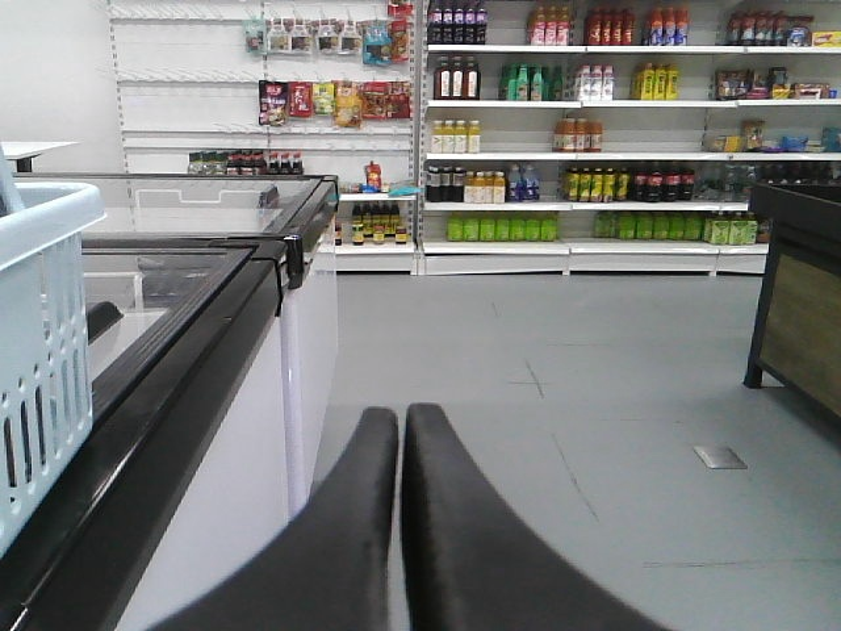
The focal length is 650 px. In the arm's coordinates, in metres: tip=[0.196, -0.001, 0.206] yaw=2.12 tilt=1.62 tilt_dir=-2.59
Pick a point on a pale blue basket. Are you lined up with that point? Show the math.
Pale blue basket: pixel (46, 356)
Where the gripper would land if lowered straight down: below the picture
Gap right in the picture ~ -0.172 m
Gap up in the picture ~ 0.197 m
Picture right, in the arm's axes = (cos(yaw), sin(yaw)) = (cos(2.12), sin(2.12)) = (-0.522, 0.853)
Picture up, in the arm's axes = (-sin(yaw), cos(yaw)) = (-0.853, -0.522)
Move = gap right * picture right + gap up * picture up = -0.172 * (-0.522, 0.853) + 0.197 * (-0.853, -0.522) = (-0.078, -0.250) m
Goal = tip + move = (0.196, -0.001) + (-0.078, -0.250) = (0.118, -0.251) m
Distance to move = sqrt((-0.078)**2 + (-0.250)**2) = 0.262 m
Lined up (within 0.02 m)? 0.262 >= 0.02, so no
